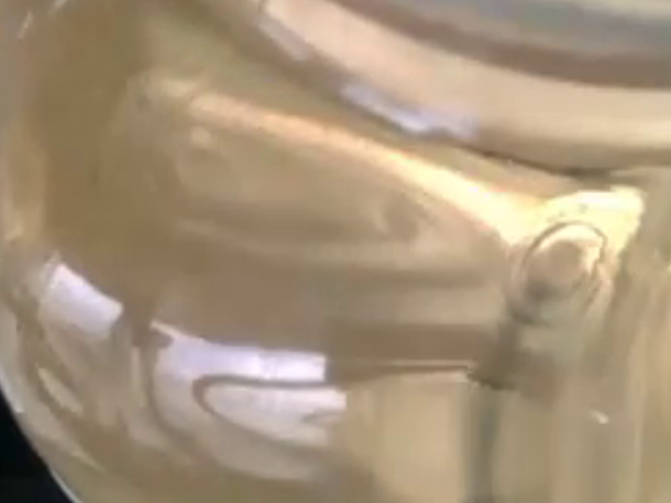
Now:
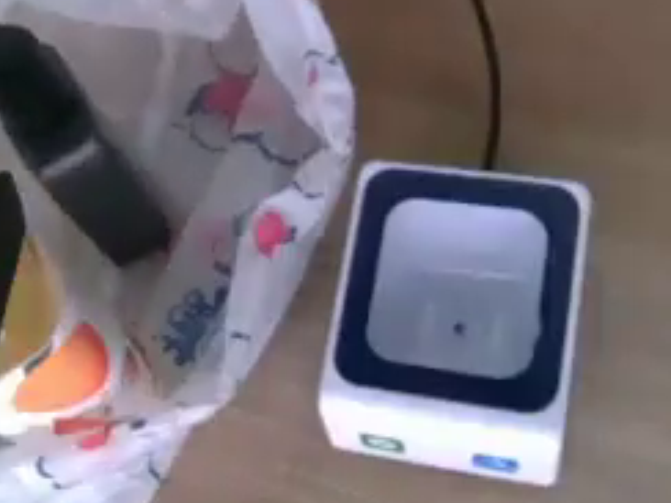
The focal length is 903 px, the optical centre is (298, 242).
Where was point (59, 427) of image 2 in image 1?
out of view
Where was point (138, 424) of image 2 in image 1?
out of view
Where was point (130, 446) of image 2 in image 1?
out of view
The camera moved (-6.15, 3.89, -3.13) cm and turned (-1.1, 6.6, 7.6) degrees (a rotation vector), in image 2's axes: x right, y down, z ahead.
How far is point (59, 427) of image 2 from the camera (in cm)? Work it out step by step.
Same point in image 1: out of view, so can't triangulate
Depth: about 33.2 cm
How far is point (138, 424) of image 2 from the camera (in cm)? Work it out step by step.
Same point in image 1: out of view, so can't triangulate
Depth: about 33.1 cm
